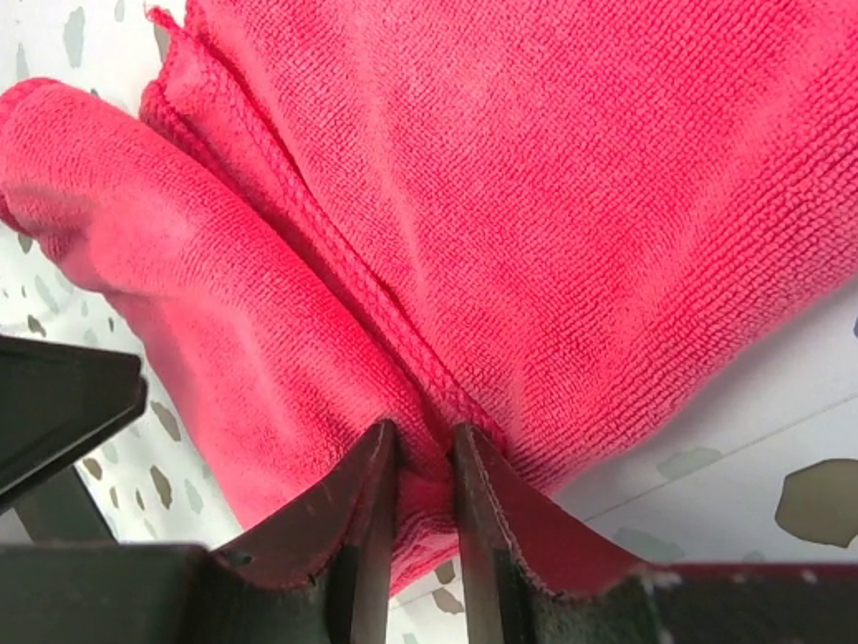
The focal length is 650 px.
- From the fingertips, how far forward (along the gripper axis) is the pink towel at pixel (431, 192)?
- 0.03 metres
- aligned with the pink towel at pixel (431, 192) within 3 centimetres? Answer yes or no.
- no
